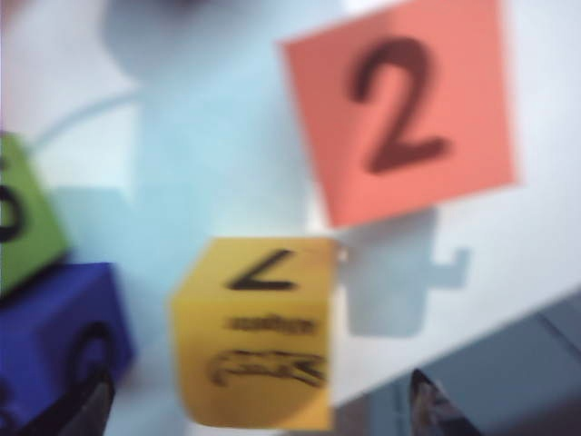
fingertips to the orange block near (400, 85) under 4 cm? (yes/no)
no
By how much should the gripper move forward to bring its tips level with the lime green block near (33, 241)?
2.8 in
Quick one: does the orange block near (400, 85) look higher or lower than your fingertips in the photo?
higher
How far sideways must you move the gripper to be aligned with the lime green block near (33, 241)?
3.8 in to the left
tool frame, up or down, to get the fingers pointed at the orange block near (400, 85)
up
